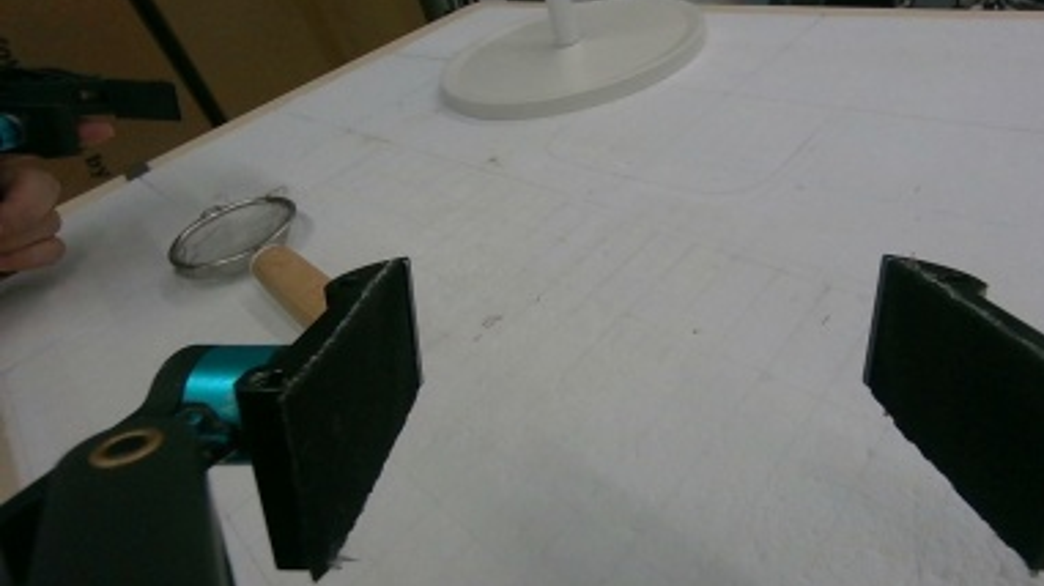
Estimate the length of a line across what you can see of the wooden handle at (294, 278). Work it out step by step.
Actual size ≈ 2.0 cm
Endpoints: (276, 297), (309, 264)
Size in pixels = √((309 - 276)² + (297 - 264)²) = 47 px
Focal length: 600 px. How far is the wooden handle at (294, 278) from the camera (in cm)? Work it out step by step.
Distance from the camera = focal length × actual size / size in pixels = 600 × 2.0 / 47 = 25.5 cm
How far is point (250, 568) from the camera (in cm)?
18.0
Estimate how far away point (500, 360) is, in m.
0.226
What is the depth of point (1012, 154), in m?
0.251
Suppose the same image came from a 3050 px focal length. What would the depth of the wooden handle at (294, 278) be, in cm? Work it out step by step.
Distance from the camera = focal length × actual size / size in pixels = 3050 × 2.0 / 47 = 129.8 cm
